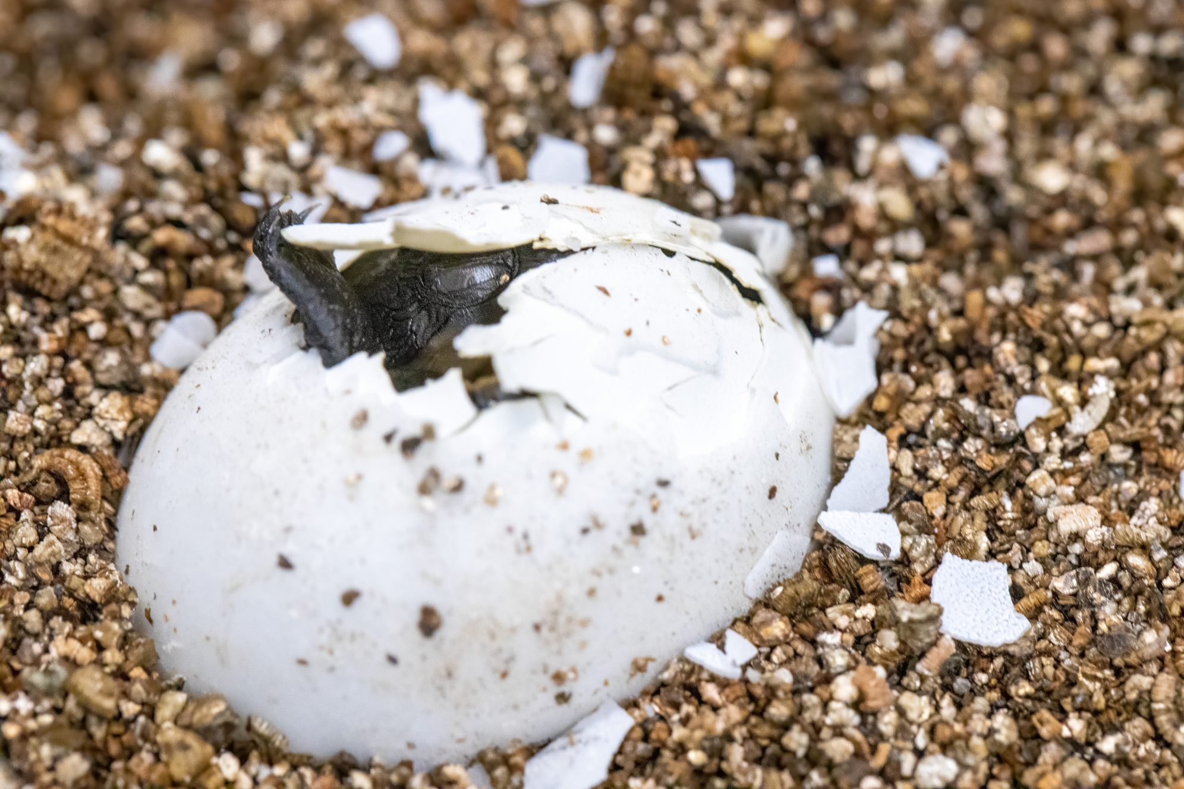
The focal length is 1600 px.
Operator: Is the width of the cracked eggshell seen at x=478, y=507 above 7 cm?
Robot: no
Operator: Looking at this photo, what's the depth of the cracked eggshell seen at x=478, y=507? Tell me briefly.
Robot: Maybe 9.9 cm.
